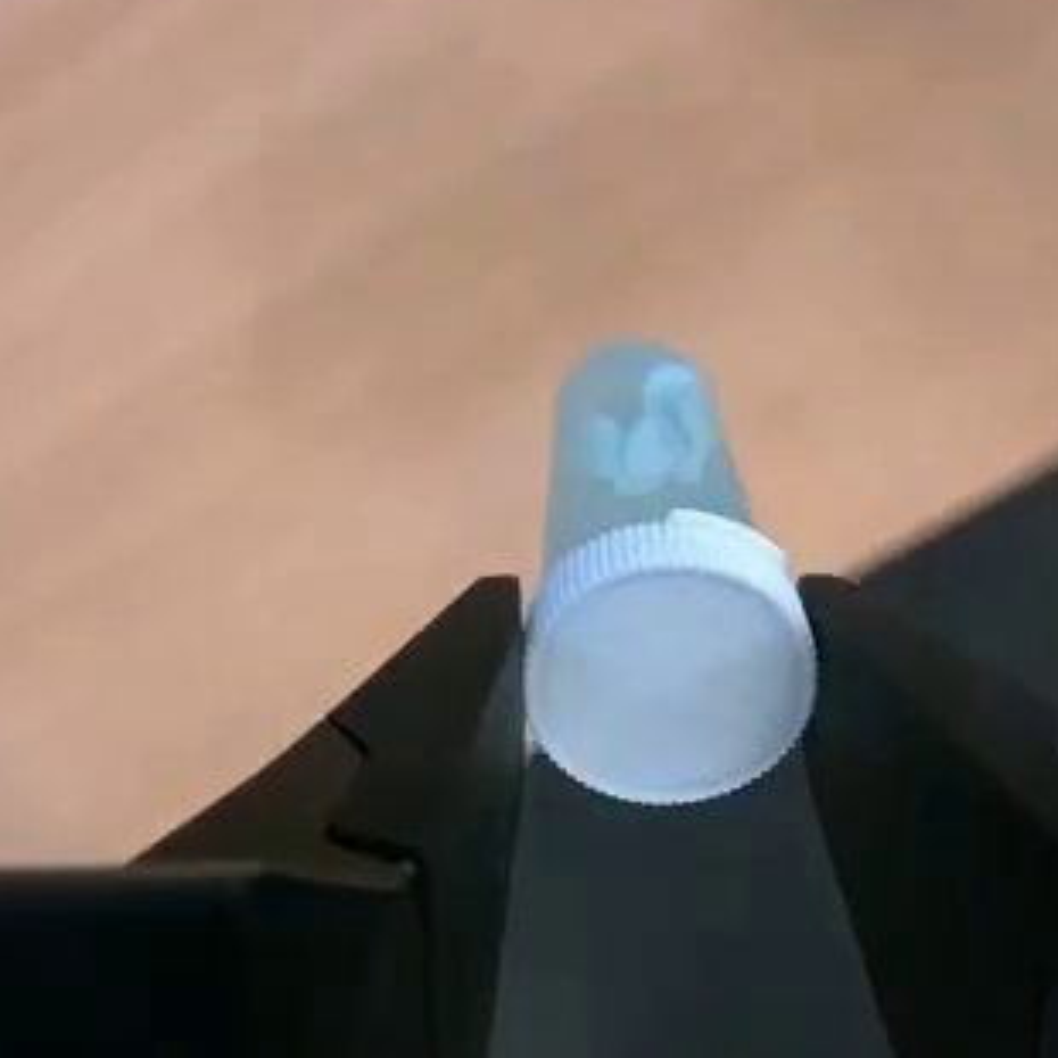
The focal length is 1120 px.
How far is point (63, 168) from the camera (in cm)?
16.4
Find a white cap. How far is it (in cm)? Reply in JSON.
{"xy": [667, 629], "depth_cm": 9.2}
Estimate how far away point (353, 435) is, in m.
0.177
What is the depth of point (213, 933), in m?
0.036
